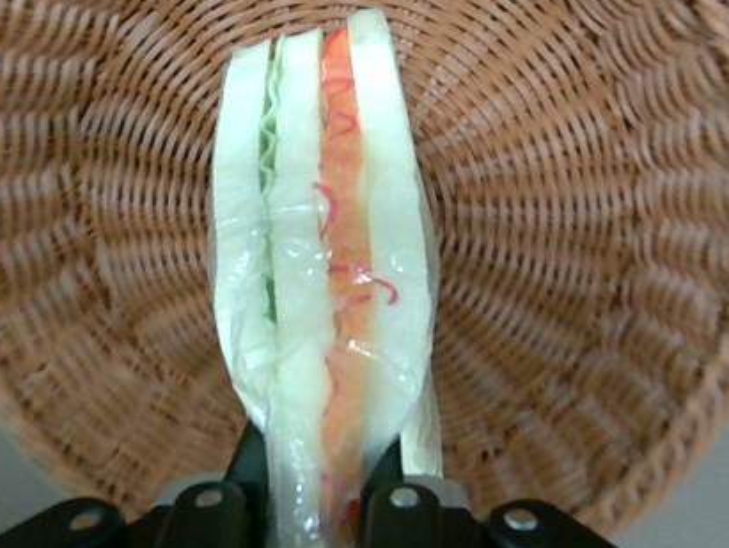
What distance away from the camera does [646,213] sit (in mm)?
250

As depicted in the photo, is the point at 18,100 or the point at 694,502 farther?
the point at 694,502

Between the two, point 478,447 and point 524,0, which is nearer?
point 524,0

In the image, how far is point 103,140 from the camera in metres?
0.269

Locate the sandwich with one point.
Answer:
(323, 321)

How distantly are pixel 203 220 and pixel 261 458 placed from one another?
156 mm

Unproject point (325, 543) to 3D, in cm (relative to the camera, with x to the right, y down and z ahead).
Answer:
(-0.7, 4.9, 13.0)

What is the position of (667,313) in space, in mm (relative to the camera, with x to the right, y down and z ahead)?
(108, 14, 243)

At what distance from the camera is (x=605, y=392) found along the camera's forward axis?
0.854 feet

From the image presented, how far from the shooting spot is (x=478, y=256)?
265 millimetres

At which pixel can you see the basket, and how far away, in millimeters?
[641, 233], 254 millimeters

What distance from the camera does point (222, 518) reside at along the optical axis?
115 mm

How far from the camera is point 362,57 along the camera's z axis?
16.8 centimetres

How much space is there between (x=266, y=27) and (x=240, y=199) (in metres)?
0.123

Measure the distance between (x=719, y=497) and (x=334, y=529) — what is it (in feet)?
0.776

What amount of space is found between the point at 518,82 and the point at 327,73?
0.103 meters

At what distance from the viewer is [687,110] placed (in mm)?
219

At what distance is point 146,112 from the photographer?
0.263m

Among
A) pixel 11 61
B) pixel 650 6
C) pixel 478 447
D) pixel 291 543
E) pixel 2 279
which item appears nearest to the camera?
pixel 291 543
